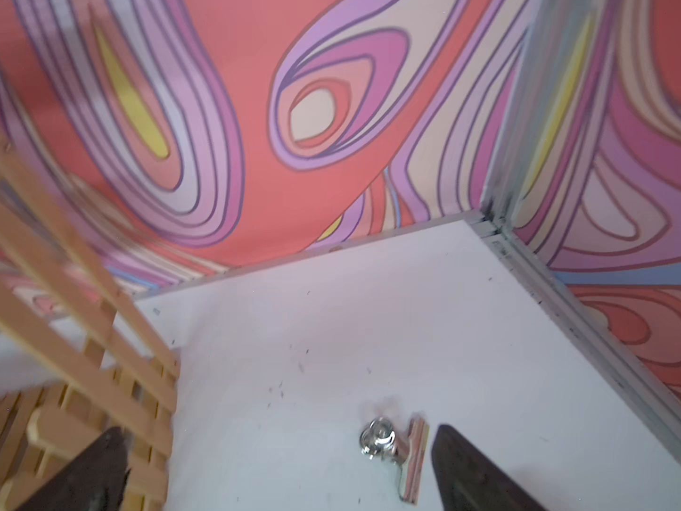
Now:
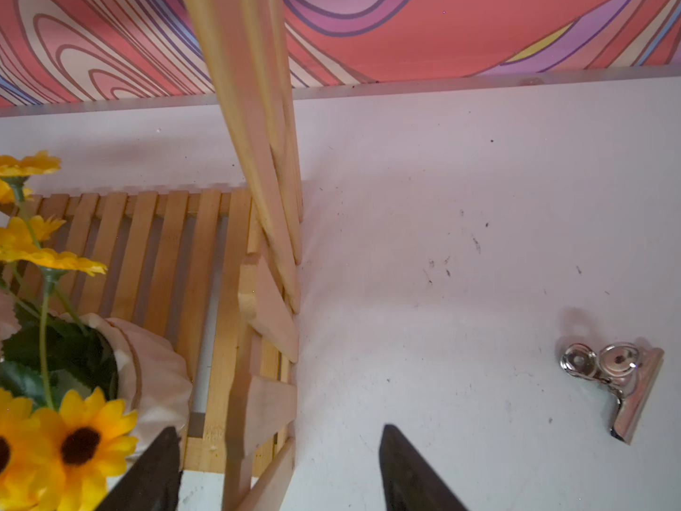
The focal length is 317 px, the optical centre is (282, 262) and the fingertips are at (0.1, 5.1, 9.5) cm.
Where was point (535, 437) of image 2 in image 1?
out of view
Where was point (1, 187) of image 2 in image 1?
out of view
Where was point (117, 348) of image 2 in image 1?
out of view
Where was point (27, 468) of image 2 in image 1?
out of view
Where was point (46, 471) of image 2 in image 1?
out of view
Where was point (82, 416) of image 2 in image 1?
out of view
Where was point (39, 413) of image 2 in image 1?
out of view
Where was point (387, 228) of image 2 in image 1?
[240, 369]
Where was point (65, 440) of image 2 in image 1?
out of view
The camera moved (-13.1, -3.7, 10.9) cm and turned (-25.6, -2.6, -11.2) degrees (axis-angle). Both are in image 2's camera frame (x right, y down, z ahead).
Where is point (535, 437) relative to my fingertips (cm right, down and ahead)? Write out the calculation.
Same point in image 1: out of view, so can't triangulate
Estimated depth ≈ 21.7 cm
Right of the camera ≈ 17.4 cm
Down from the camera ≈ 11.2 cm
From the fingertips = (right, down, depth) - fingertips = (17.4, 11.2, 21.7) - (0.1, 5.1, 9.5) = (17.3, 6.1, 12.2) cm
Between the fingers? no
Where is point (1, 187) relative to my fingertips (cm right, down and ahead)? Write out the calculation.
Same point in image 1: out of view, so can't triangulate
Estimated depth ≈ 14.6 cm
Right of the camera ≈ -13.0 cm
Down from the camera ≈ -3.2 cm
From the fingertips = (right, down, depth) - fingertips = (-13.0, -3.2, 14.6) - (0.1, 5.1, 9.5) = (-13.1, -8.3, 5.1) cm
Between the fingers? no
